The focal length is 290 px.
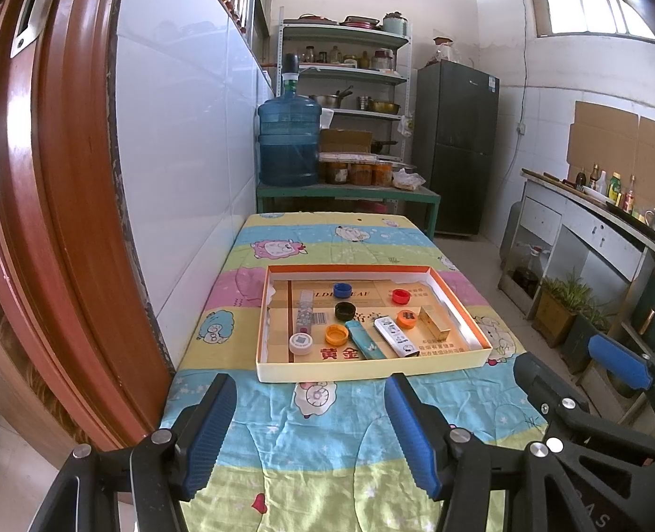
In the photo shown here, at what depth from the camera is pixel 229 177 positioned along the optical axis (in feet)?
2.146

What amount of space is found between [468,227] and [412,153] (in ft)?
2.585

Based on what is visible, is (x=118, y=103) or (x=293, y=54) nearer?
(x=118, y=103)

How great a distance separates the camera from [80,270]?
0.513ft

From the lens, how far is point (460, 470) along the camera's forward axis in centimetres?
5.6

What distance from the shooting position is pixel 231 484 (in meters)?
0.190

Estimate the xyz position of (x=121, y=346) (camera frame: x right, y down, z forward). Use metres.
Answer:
(-0.186, 0.067, 0.206)

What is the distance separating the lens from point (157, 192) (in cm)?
28.0

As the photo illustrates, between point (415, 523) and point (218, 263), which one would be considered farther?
point (218, 263)

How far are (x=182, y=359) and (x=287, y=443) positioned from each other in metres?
0.181

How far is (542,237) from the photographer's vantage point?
121.9 centimetres

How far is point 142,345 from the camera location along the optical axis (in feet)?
0.794

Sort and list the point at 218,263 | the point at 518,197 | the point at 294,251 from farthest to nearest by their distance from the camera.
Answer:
the point at 518,197 → the point at 294,251 → the point at 218,263

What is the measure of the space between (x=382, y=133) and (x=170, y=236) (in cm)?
238.4

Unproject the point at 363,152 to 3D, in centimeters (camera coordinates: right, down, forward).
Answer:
(17.2, -53.8, 128.9)

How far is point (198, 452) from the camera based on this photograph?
0.209 feet

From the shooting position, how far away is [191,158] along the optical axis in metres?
0.380

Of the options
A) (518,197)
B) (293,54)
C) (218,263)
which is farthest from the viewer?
(518,197)

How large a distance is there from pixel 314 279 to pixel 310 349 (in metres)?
0.175

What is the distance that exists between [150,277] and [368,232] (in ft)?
1.897

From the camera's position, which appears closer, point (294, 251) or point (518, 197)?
point (294, 251)

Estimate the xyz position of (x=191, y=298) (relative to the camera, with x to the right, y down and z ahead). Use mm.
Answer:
(-198, 44, 388)

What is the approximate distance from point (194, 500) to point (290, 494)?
0.283 ft
